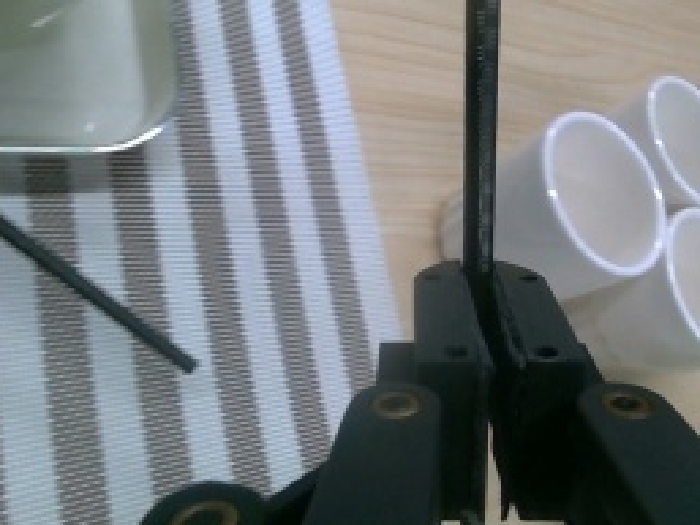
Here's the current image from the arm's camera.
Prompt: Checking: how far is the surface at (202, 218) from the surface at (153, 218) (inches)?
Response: 0.6 in

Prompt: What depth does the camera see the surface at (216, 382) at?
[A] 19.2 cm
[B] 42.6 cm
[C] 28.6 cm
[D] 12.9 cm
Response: A

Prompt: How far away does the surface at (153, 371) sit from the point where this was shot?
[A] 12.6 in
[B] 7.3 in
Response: B

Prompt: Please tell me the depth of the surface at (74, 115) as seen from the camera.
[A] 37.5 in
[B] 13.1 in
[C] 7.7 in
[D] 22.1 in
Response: C

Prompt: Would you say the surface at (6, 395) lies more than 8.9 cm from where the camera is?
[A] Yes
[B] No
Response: A

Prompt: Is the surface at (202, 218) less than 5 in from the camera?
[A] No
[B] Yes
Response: A

